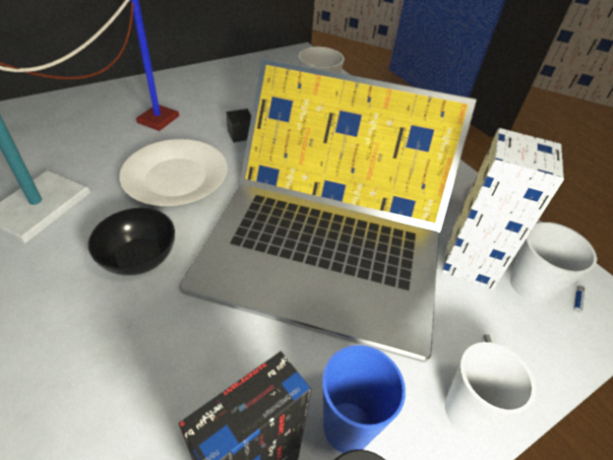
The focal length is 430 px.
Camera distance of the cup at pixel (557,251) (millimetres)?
610 mm

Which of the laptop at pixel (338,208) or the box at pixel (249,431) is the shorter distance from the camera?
the box

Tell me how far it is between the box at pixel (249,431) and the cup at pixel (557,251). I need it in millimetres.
511 mm

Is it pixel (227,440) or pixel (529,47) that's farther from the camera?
pixel (529,47)

